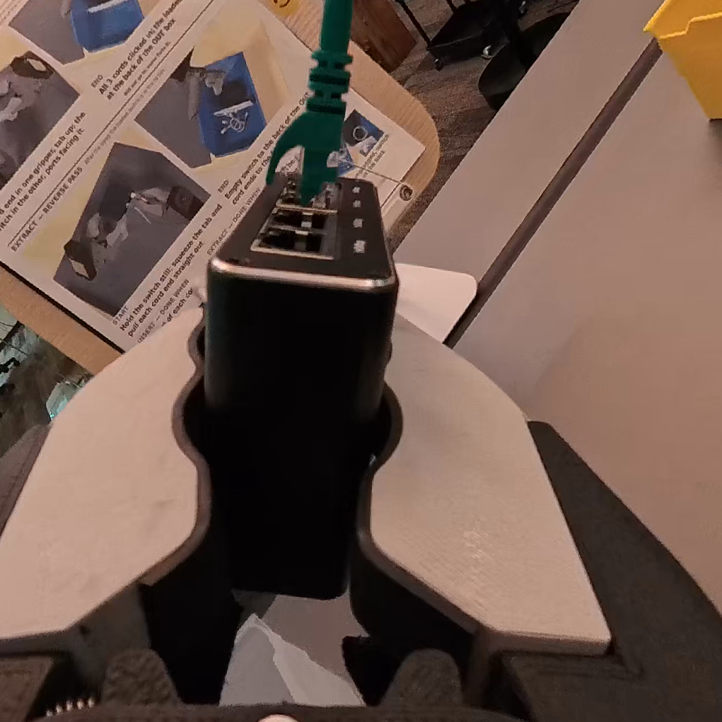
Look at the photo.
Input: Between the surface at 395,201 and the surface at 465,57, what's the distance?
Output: It's about 2498 millimeters.
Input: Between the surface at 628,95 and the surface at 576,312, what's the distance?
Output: It's about 273 millimeters.
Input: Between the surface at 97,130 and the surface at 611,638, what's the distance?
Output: It's about 458 millimeters.
